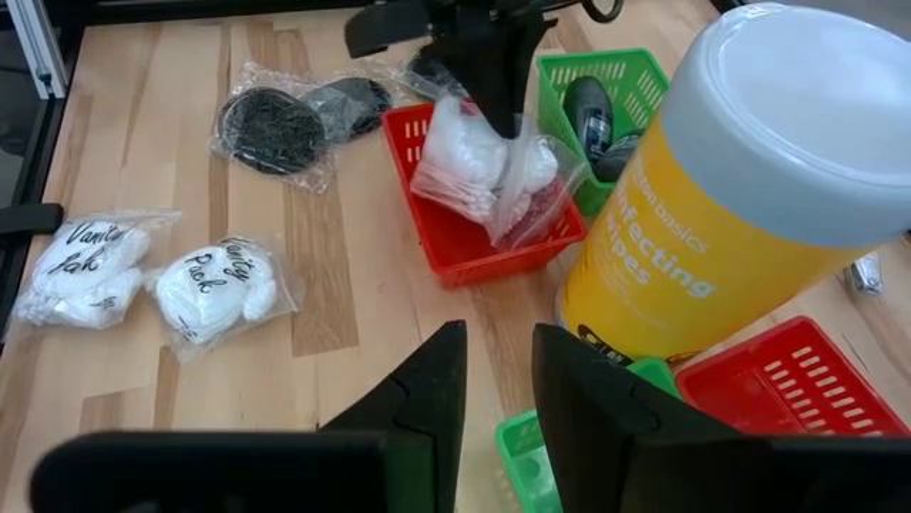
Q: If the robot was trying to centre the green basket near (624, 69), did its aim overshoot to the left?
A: Yes
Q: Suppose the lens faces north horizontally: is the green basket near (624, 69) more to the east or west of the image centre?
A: East
